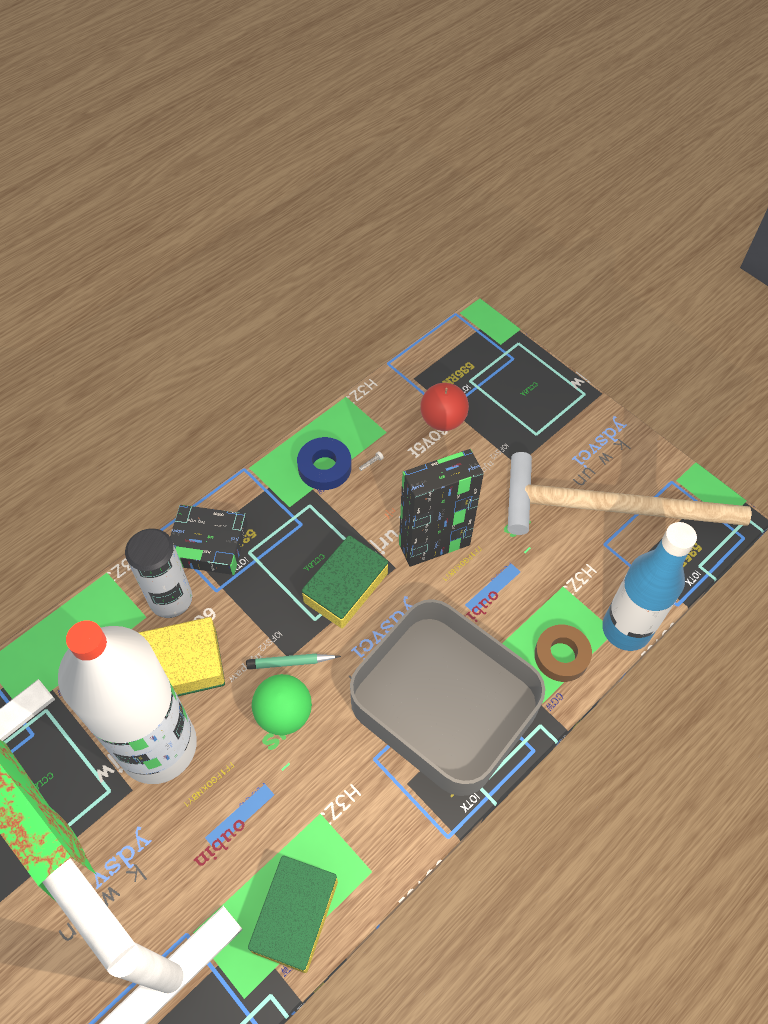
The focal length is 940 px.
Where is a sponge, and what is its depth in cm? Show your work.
Position in the image: (293, 914)
Endpoints: (264, 903), (323, 924)
Apparent span = sqrt((323 - 264)^2 + (924 - 903)^2) = 63 px
Physical span: about 6.3 cm
Distance from the camera = focal length * physical span / apparent span = 940 * 6.3 / 63 = 94.0 cm
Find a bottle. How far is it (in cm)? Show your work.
Position in the image: (126, 701)
Endpoints: (90, 730), (162, 669)
Apparent span = sqrt((162 - 90)^2 + (730 - 669)^2) = 94 px
Physical span: about 8.6 cm
Distance from the camera = focal length * physical span / apparent span = 940 * 8.6 / 94 = 86.0 cm
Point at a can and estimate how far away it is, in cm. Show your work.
Position in the image: (159, 572)
Endpoints: (138, 583), (180, 562)
Apparent span = sqrt((180 - 138)^2 + (583 - 562)^2) = 47 px
Physical span: about 5.2 cm
Distance from the camera = focal length * physical span / apparent span = 940 * 5.2 / 47 = 104.0 cm
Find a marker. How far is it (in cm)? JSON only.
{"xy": [288, 661], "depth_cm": 109.6}
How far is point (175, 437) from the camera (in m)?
2.240
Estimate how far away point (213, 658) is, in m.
1.068
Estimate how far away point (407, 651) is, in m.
1.112
